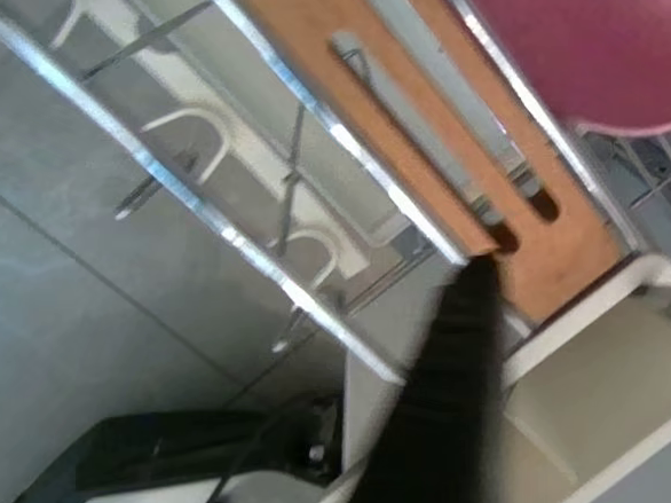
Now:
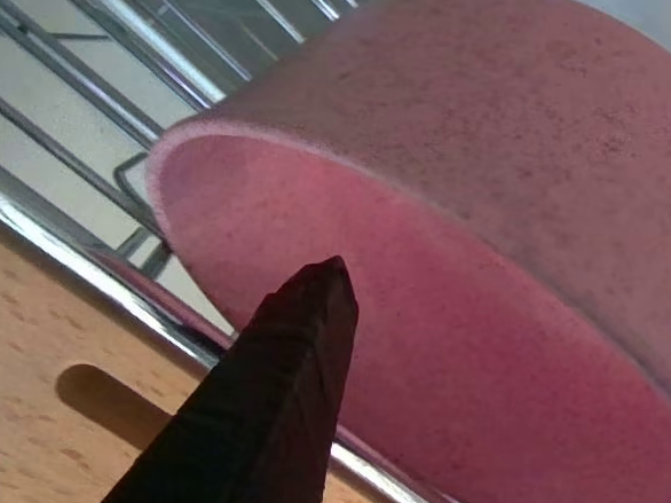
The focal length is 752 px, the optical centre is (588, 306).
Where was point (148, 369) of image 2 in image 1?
out of view
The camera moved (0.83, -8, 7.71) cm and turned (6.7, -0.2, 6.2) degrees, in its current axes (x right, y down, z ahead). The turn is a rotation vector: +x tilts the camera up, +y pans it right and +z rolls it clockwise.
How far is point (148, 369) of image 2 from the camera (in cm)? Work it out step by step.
Match in image 1: out of view, so can't triangulate
Depth by eye ≈ 13.7 cm
